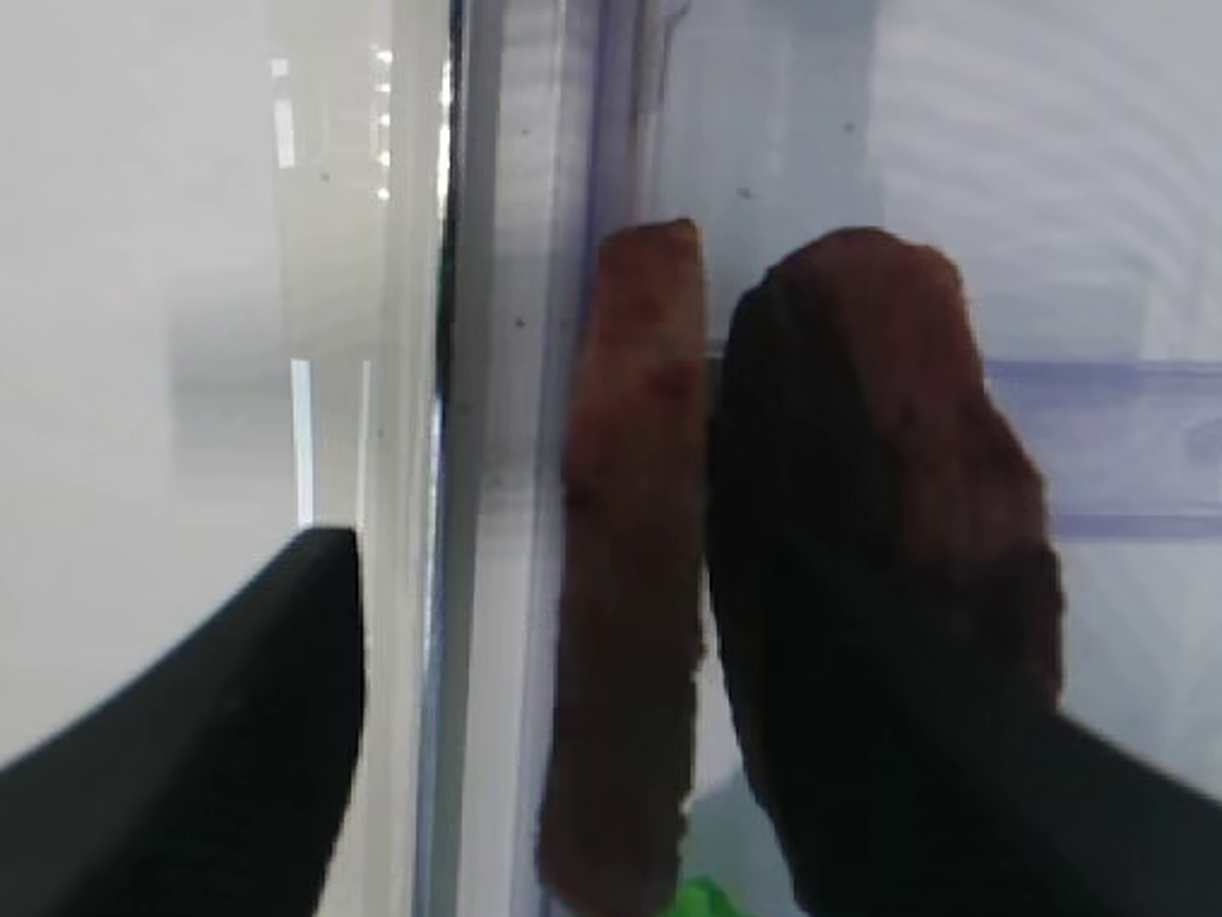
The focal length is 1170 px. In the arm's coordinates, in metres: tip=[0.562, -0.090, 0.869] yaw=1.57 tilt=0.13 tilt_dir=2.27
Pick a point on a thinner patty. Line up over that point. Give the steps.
Thinner patty: pixel (621, 593)
Where the gripper would land: (560, 591)
Offset right in the image ≈ 0.007 m
Offset up in the image ≈ 0.001 m
Image right, in the arm's axes = (cos(yaw), sin(yaw)) = (cos(1.57), sin(1.57)) = (0.001, 1.000)
Image up, in the arm's axes = (-sin(yaw), cos(yaw)) = (-1.000, 0.001)
Move = offset right × image right + offset up × image up = 0.007 × (0.001, 1.000) + 0.001 × (-1.000, 0.001) = (-0.001, 0.007) m
Target = tip + move = (0.562, -0.090) + (-0.001, 0.007) = (0.561, -0.083) m
Distance to move = √((-0.001)² + 0.007²) = 0.007 m
Already lined up (within 0.02 m)? 0.007 < 0.02, so yes
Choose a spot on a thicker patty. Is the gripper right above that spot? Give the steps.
Thicker patty: pixel (874, 403)
Where the gripper would land: (560, 591)
Offset right in the image ≈ 0.034 m
Offset up in the image ≈ 0.020 m
Image right, in the arm's axes = (cos(yaw), sin(yaw)) = (cos(1.57), sin(1.57)) = (0.001, 1.000)
Image up, in the arm's axes = (-sin(yaw), cos(yaw)) = (-1.000, 0.001)
Move = offset right × image right + offset up × image up = 0.034 × (0.001, 1.000) + 0.020 × (-1.000, 0.001) = (-0.020, 0.034) m
Target = tip + move = (0.562, -0.090) + (-0.020, 0.034) = (0.542, -0.056) m
Distance to move = √((-0.020)² + 0.034²) = 0.039 m
Lined up (within 0.02 m)? 0.039 ≥ 0.02, so no
